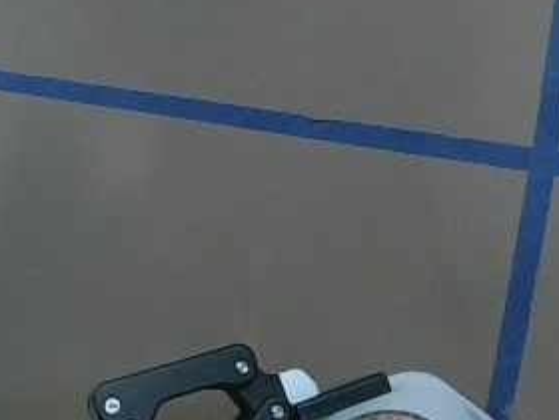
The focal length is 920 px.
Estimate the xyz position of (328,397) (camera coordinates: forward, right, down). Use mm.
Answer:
(323, 16, 63)

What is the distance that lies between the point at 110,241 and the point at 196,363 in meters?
0.141

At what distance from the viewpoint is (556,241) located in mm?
398

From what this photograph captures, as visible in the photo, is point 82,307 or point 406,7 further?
point 82,307

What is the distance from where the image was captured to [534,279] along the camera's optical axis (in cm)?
39.9

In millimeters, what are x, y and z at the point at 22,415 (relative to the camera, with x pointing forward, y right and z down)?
(452, -127, 103)

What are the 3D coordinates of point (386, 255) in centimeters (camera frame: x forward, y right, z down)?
(41.2, 4.5, 1.9)

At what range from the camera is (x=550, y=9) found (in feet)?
1.304

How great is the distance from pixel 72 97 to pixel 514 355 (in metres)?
0.232

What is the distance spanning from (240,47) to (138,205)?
0.089m

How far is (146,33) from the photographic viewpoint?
1.434ft

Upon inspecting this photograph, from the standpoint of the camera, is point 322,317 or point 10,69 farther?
point 10,69

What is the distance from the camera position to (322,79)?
41.8cm

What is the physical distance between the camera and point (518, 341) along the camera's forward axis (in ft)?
1.313

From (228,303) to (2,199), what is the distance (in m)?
0.129

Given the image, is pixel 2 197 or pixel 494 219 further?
pixel 2 197

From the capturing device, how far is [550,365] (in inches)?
15.66

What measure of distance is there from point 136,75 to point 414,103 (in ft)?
0.428

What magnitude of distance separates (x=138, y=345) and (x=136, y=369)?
0.45 inches

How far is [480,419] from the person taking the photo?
341mm

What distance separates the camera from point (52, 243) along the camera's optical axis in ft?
1.471
